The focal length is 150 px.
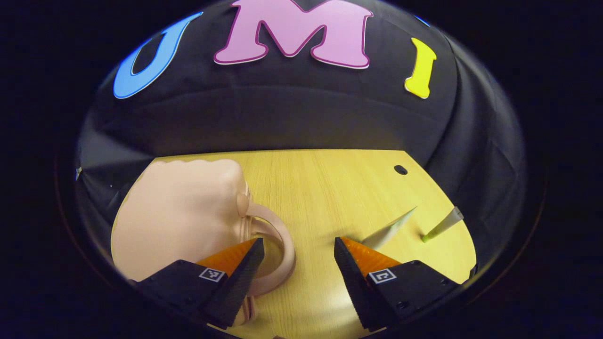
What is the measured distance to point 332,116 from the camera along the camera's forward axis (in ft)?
1.328

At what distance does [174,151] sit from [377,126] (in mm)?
736

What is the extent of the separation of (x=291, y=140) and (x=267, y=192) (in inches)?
8.18

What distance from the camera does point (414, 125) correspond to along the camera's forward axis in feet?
1.456

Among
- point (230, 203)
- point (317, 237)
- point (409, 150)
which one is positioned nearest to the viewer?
point (230, 203)

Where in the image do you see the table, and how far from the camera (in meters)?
(325,188), 0.378 meters

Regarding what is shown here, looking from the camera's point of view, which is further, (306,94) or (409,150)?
(409,150)

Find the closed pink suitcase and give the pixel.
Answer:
(178, 221)

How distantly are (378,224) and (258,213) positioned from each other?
268 millimetres

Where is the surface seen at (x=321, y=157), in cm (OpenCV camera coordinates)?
(6.8, -5.4, 48.1)

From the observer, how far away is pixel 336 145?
50.5cm

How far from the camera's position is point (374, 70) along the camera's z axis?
29.8cm

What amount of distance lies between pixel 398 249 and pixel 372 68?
53.4 cm

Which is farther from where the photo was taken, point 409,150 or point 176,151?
point 409,150

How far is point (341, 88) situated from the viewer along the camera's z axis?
332 mm

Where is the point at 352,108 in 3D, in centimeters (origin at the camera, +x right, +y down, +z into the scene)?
(15.2, -21.2, 38.8)

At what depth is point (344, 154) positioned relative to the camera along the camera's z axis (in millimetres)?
508

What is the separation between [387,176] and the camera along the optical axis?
43.1 centimetres

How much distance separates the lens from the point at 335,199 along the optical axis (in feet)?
1.151
